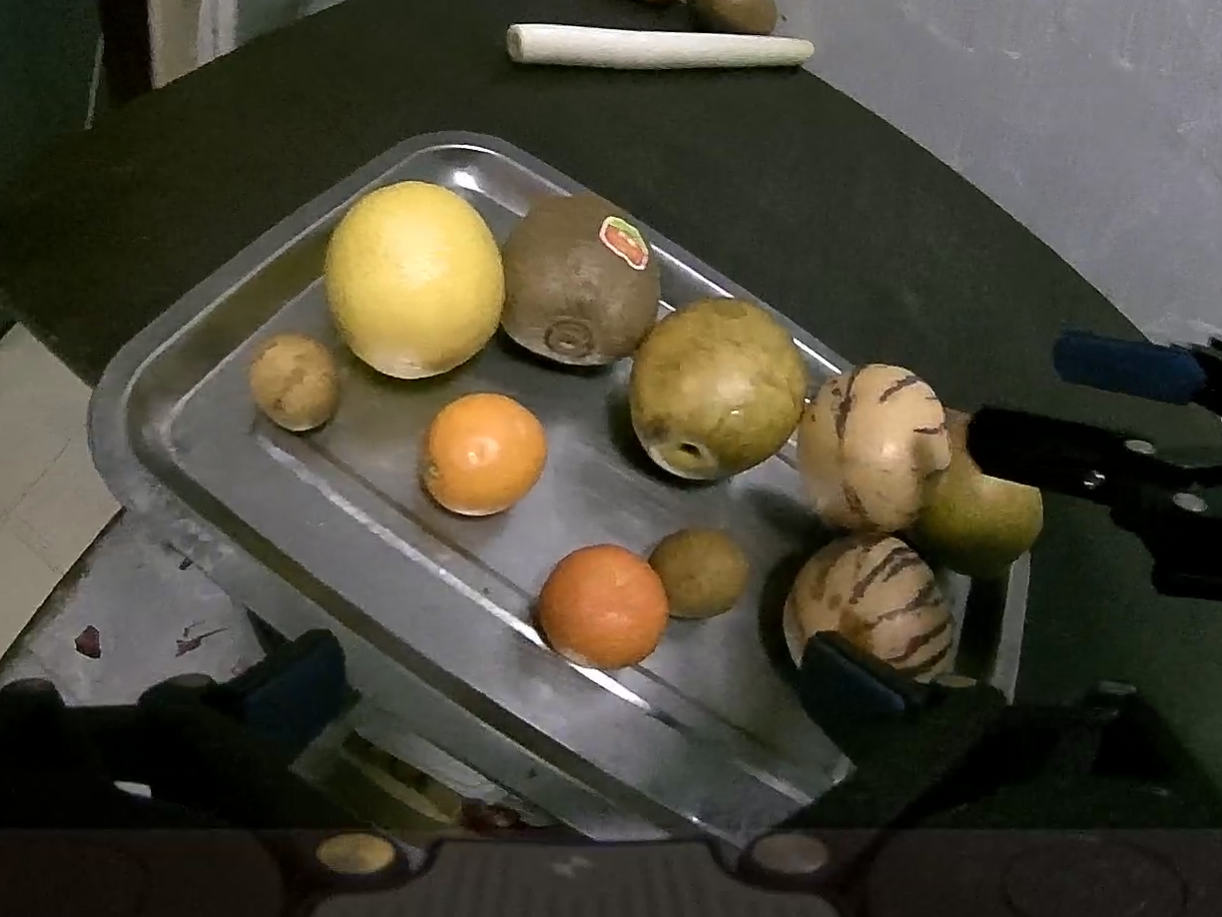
Under the convention that brightness falls off with distance from the lens in a depth image, which object shows up more brightly, the yellow citrus @ (x=412, y=277) or the white stalk @ (x=657, y=47)?
Answer:
the yellow citrus
Which of the two gets the larger horizontal pixel coordinate, the green melon @ (x=717, y=387) or the green-yellow fruit @ (x=981, y=511)?
Answer:
the green-yellow fruit
Which thirds line would the green-yellow fruit @ (x=981, y=511) have to cross the centre of the frame to reach: left or right?
Answer:
left
If the arm picks up objects in order from the right of the image to the left, which does it grab first, the yellow citrus @ (x=412, y=277) or the green melon @ (x=717, y=387)?
Answer:
the green melon
Which side should I shove the steel tray @ (x=208, y=457) from, right or left, so it slides out of the frame across the more distant side edge?
Answer:
left
If the white stalk @ (x=657, y=47) were exchanged with the yellow citrus @ (x=412, y=277), would the white stalk @ (x=657, y=47) have to travel leftward in the camera's view?
Answer:
yes
